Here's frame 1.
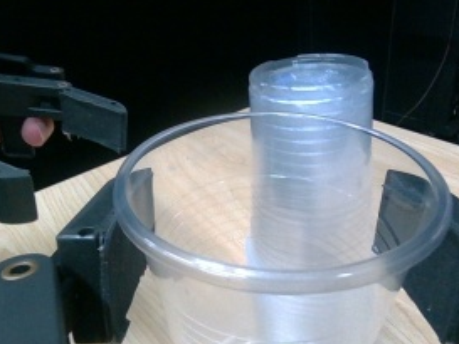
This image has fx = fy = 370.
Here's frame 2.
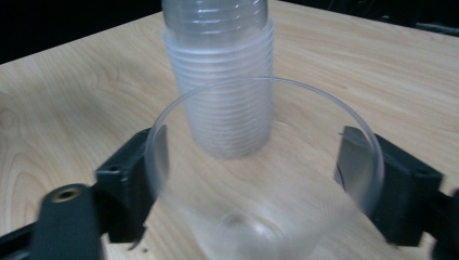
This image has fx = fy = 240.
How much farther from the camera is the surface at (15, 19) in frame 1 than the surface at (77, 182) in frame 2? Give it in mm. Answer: 569mm
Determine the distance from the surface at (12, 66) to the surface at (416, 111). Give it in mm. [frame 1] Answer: 1475mm
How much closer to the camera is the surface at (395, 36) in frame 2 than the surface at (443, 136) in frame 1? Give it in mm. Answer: 1133mm
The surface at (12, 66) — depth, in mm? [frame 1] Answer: 206mm
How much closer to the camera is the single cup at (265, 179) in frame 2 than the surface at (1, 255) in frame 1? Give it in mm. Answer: 192mm
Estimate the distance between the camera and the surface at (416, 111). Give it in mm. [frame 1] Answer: 1405mm
